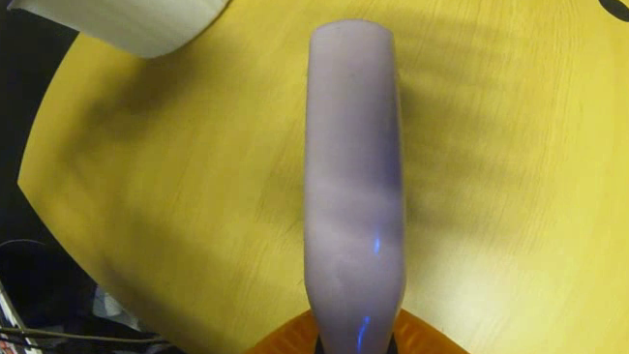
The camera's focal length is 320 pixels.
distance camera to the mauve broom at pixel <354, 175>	99 mm
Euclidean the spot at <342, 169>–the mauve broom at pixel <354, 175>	5 mm
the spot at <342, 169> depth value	100 mm
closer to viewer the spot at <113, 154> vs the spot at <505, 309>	the spot at <505, 309>
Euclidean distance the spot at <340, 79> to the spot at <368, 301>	87 mm
